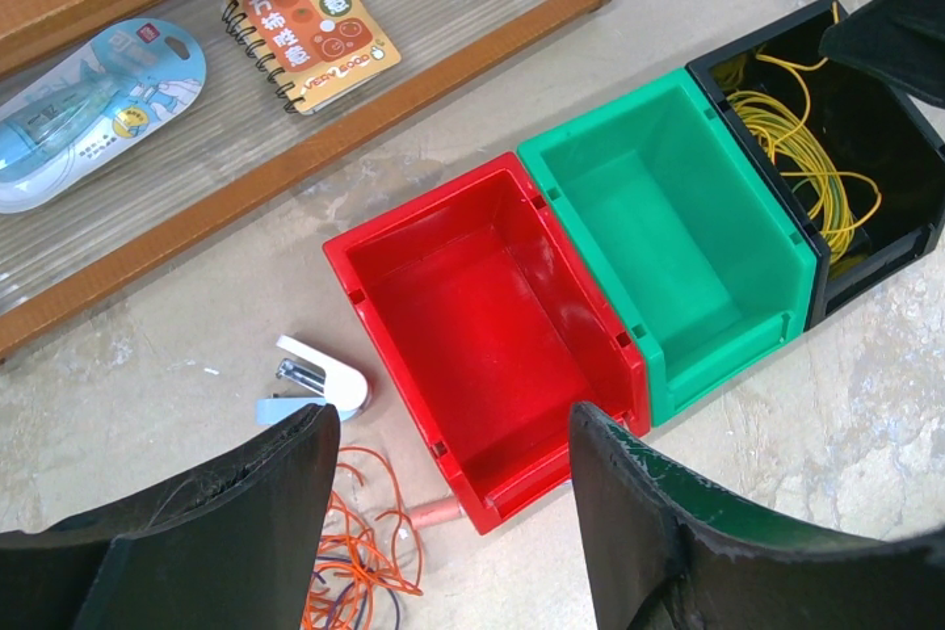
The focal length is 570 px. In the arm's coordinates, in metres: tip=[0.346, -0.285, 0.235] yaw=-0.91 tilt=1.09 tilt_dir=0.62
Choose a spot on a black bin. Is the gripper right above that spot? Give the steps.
Black bin: pixel (872, 130)
Going straight down, the gripper lands at: (443, 441)
Error right in the image ≈ 0.280 m
Error up in the image ≈ 0.203 m
Image right, in the arm's axes = (cos(yaw), sin(yaw)) = (cos(-0.91), sin(-0.91)) = (0.614, -0.790)
Image up, in the arm's axes = (-sin(yaw), cos(yaw)) = (0.790, 0.614)
Move = error right × image right + error up × image up = 0.280 × (0.614, -0.790) + 0.203 × (0.790, 0.614) = (0.332, -0.097) m
Target = tip + move = (0.346, -0.285) + (0.332, -0.097) = (0.678, -0.382) m
Distance to move = √(0.332² + (-0.097)²) = 0.346 m
Lined up (within 0.02 m)? 0.346 ≥ 0.02, so no
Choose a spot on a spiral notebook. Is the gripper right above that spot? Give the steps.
Spiral notebook: pixel (315, 42)
Going straight down, the gripper lands at: (443, 441)
Error right in the image ≈ -0.090 m
Error up in the image ≈ 0.262 m
Image right, in the arm's axes = (cos(yaw), sin(yaw)) = (cos(-0.91), sin(-0.91)) = (0.614, -0.790)
Image up, in the arm's axes = (-sin(yaw), cos(yaw)) = (0.790, 0.614)
Move = error right × image right + error up × image up = -0.090 × (0.614, -0.790) + 0.262 × (0.790, 0.614) = (0.152, 0.232) m
Target = tip + move = (0.346, -0.285) + (0.152, 0.232) = (0.498, -0.053) m
Distance to move = √(0.152² + 0.232²) = 0.277 m
Lined up (within 0.02 m)? 0.277 ≥ 0.02, so no
